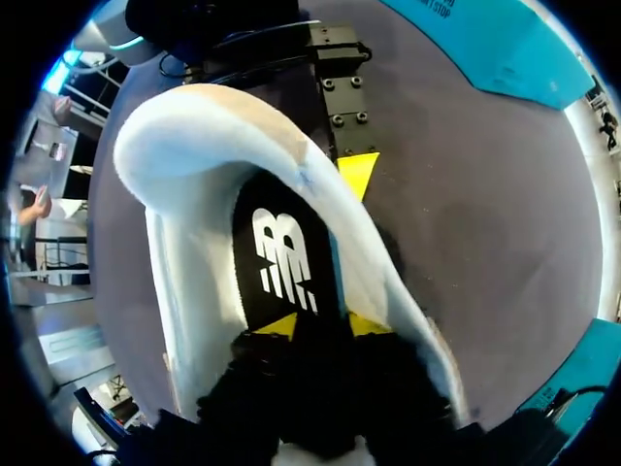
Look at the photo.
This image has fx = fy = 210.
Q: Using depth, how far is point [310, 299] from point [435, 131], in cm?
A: Roughly 15.7 cm in a straight line.
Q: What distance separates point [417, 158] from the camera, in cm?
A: It's 13.2 cm away.
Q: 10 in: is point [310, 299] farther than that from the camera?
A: no
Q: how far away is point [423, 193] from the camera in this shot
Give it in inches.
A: Estimated at 5.2 in.
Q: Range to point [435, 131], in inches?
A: The camera is 5.2 in from point [435, 131].
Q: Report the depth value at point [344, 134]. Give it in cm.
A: Point [344, 134] sits about 8.6 cm away.
